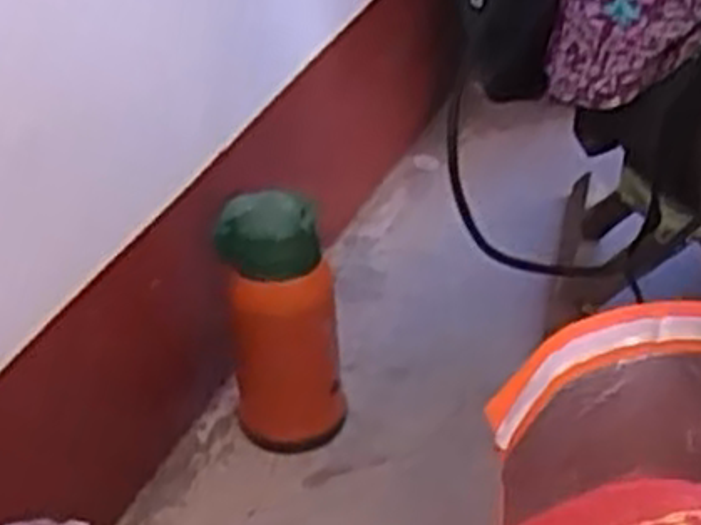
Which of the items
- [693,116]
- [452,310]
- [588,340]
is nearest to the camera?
[588,340]

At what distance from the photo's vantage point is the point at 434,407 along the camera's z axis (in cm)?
96.2

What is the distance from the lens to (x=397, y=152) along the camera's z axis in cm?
129.5

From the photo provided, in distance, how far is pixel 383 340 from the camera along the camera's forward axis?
1.086 meters

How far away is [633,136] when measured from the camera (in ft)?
2.531

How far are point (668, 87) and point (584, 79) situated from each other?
0.183 feet

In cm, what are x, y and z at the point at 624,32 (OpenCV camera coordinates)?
(16.5, -13.8, 72.9)

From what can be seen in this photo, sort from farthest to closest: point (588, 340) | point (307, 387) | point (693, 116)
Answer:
point (307, 387) > point (693, 116) > point (588, 340)

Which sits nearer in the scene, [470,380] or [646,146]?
[646,146]

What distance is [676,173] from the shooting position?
0.771 metres

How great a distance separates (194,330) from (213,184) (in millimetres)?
129

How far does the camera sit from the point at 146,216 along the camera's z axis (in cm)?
82.3

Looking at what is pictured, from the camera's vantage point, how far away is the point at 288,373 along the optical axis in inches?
36.57

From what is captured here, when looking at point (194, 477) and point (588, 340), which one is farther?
point (194, 477)

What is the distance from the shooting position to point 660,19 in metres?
0.710

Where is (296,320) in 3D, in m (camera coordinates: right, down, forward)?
(-0.038, 0.042, 0.898)

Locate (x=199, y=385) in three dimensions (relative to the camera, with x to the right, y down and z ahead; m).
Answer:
(-0.117, 0.097, 0.977)

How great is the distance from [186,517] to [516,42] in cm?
42.2

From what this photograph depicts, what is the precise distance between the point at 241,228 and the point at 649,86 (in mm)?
293

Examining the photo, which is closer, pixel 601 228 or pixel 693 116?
pixel 693 116

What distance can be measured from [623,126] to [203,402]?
0.413 meters

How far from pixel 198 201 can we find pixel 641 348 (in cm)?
37.8

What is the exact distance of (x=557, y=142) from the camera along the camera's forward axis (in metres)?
1.177
